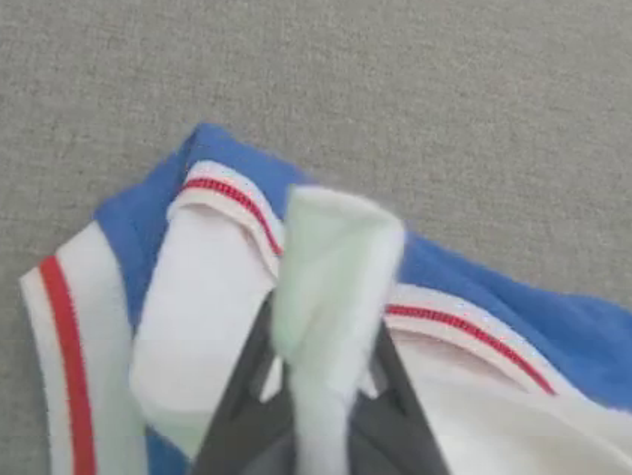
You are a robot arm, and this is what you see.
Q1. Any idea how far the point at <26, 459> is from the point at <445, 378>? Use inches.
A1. Roughly 4 in in a straight line.

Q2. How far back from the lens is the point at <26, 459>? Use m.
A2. 0.15 m.

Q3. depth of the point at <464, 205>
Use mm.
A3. 221 mm, roughly.

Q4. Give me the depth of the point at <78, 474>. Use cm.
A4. About 15 cm.

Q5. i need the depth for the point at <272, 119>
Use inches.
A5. Estimated at 9 in.

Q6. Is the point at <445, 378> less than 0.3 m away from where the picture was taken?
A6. yes

